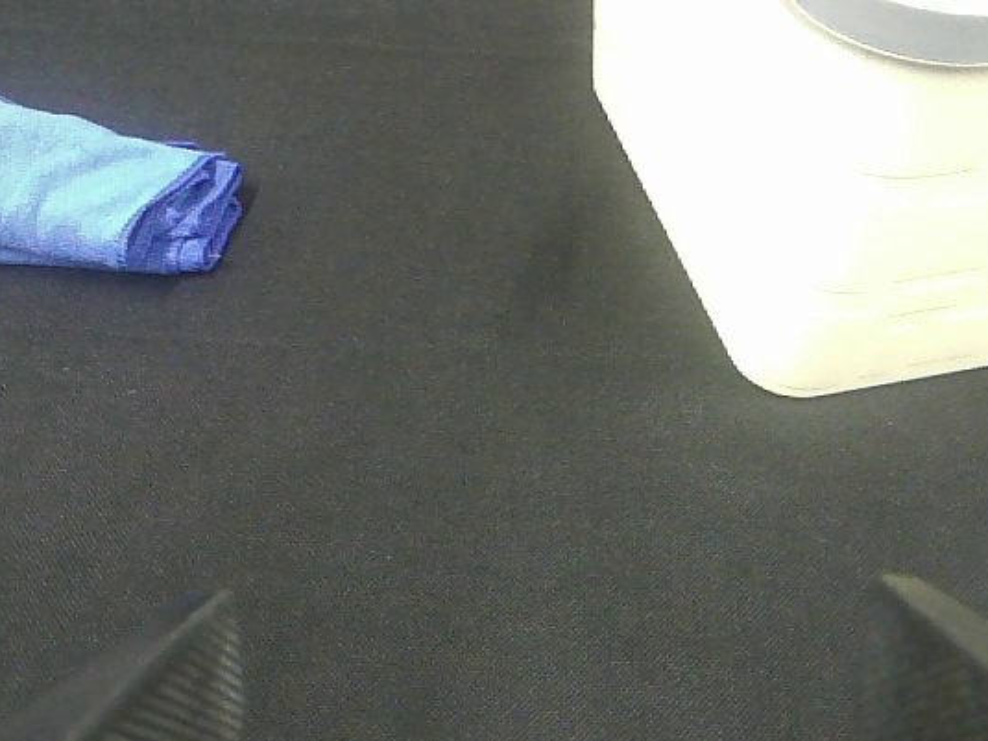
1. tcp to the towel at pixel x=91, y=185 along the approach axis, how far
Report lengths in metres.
Roughly 0.386 m
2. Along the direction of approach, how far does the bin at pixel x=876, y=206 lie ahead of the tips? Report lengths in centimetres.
Roughly 25.0 cm
